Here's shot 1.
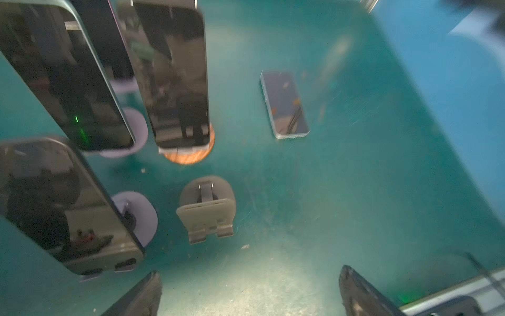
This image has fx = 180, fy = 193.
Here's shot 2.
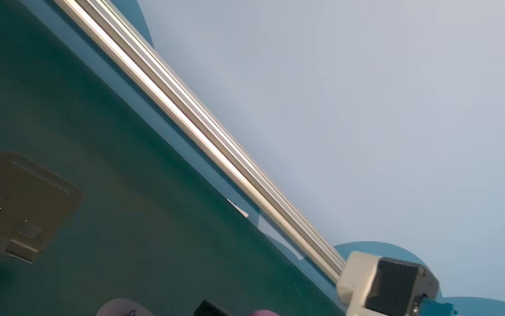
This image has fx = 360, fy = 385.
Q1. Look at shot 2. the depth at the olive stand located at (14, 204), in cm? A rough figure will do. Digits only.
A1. 26

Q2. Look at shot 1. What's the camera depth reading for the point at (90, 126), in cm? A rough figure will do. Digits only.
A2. 20

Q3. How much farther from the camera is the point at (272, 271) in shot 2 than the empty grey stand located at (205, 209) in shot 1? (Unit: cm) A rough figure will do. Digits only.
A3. 39

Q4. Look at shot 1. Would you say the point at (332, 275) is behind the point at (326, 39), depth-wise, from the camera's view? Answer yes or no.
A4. no

